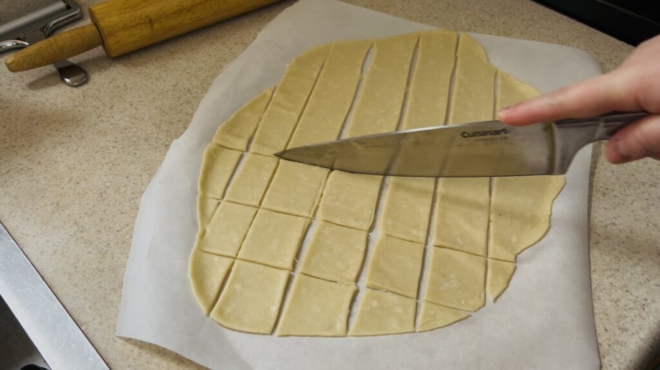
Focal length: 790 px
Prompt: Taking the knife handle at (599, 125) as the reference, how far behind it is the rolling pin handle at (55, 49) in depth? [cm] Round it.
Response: Something like 18 centimeters.

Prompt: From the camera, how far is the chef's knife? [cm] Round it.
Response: Somewhere near 61 centimeters.

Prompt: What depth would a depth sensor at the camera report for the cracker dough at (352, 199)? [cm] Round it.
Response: The depth is 64 centimeters.

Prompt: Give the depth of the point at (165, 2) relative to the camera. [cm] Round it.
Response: Depth: 75 centimeters.

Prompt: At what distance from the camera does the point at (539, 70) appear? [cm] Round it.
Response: It's about 74 centimeters away.

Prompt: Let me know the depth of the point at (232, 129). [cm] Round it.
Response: Its depth is about 68 centimeters.

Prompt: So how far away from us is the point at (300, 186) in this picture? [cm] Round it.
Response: Roughly 65 centimeters.

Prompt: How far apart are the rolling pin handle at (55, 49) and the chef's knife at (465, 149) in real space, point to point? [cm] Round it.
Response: About 38 centimeters.

